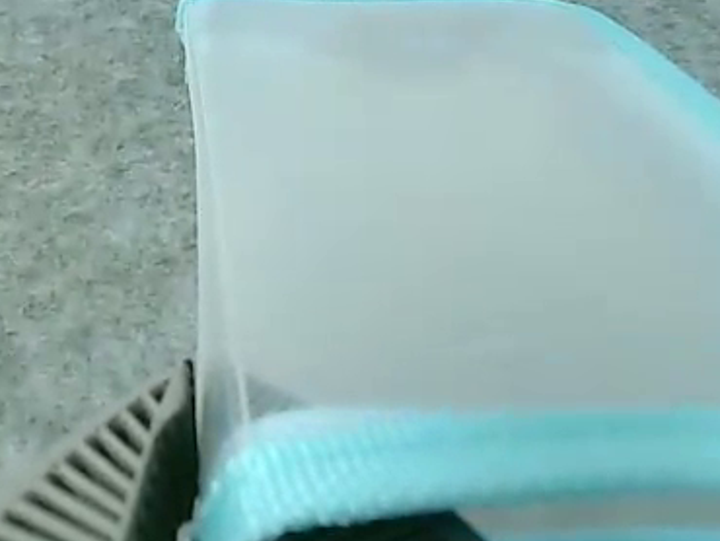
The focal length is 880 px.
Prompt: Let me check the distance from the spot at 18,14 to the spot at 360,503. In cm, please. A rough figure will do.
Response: 24

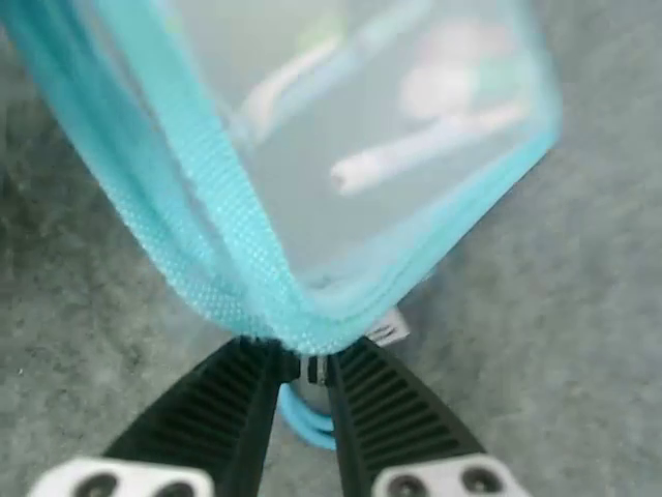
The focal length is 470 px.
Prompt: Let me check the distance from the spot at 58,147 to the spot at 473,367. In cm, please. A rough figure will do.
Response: 21

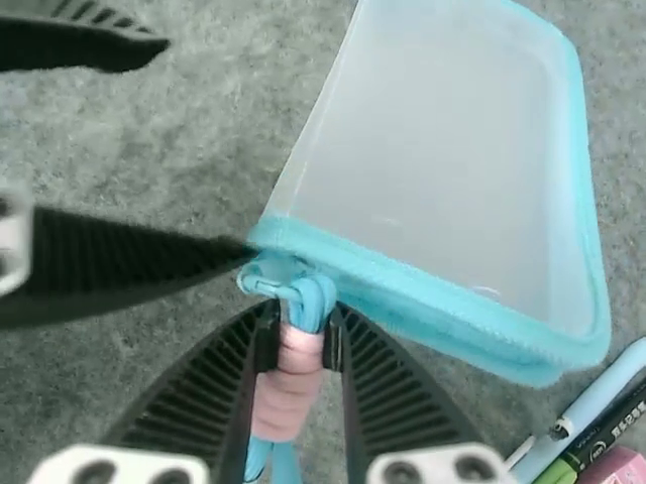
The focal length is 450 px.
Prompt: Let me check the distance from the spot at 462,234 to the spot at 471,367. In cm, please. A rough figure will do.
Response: 7

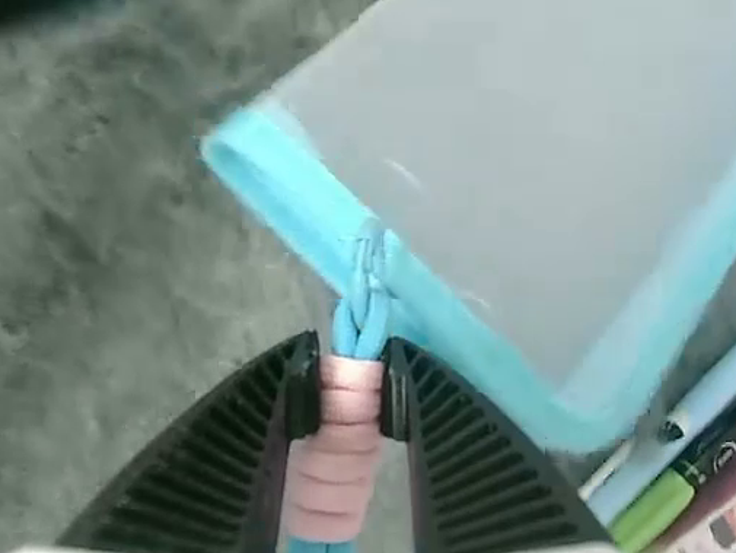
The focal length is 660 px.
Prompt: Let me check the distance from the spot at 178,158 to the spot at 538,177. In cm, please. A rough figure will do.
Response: 12

